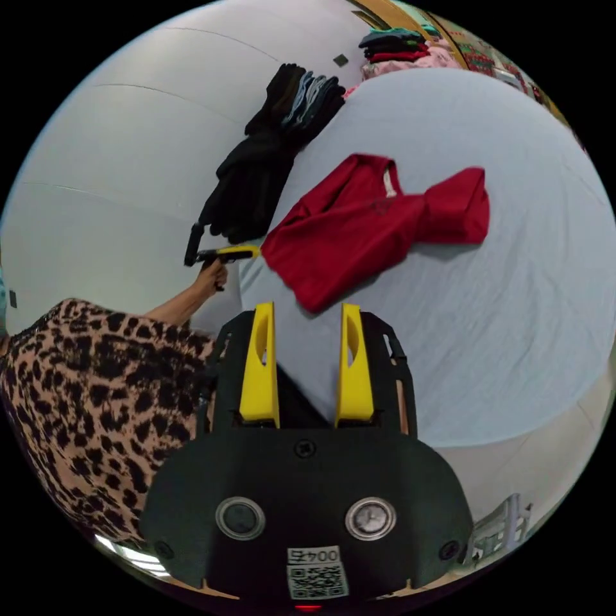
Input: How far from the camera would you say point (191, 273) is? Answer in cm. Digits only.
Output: 88.0
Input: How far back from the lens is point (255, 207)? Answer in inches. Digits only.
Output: 24.4
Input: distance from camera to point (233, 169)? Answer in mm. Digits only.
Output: 499
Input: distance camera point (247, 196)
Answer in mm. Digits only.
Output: 580
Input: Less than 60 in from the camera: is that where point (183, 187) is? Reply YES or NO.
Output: YES.
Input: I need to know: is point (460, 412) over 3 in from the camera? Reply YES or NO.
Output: YES.
